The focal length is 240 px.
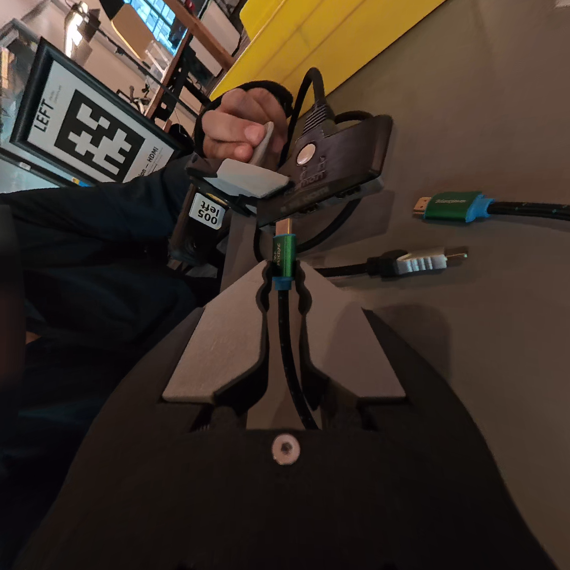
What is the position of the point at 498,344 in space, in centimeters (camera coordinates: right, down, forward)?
(10.6, 2.9, 11.9)

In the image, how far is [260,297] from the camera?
0.101 metres

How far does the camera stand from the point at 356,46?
26.0 cm

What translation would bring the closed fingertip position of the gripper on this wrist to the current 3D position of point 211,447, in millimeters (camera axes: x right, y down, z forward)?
(-15, 48, -103)

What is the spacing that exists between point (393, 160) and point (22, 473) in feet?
1.635

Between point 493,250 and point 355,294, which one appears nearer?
point 493,250

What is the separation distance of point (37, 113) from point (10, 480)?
0.722m

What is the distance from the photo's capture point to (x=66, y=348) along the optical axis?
335 mm

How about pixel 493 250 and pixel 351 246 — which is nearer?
pixel 493 250

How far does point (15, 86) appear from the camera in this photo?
310.8cm

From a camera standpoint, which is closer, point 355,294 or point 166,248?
point 355,294

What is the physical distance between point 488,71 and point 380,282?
171 mm

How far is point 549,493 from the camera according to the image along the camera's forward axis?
9.4 cm

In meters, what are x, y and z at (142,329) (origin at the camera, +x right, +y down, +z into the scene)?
(-0.230, 0.073, 0.387)

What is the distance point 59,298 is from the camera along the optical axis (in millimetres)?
350

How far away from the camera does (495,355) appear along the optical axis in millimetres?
119

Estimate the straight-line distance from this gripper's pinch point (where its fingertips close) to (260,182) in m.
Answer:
0.057

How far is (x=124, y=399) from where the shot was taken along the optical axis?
63 mm

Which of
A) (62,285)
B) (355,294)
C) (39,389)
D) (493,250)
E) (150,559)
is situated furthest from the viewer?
(62,285)

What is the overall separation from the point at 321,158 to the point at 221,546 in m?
0.156

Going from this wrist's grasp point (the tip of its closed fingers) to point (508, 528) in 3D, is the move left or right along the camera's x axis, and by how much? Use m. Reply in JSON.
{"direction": "right", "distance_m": 0.040}

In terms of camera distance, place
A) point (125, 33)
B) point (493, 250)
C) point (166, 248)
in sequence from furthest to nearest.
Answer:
point (125, 33)
point (166, 248)
point (493, 250)

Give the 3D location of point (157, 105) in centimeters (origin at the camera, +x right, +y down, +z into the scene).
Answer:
(-93.0, -130.3, 174.0)

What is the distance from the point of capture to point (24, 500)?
0.830 ft

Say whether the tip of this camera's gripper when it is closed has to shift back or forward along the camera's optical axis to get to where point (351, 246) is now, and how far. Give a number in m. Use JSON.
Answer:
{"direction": "forward", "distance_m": 0.050}

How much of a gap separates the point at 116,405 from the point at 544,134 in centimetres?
23.6
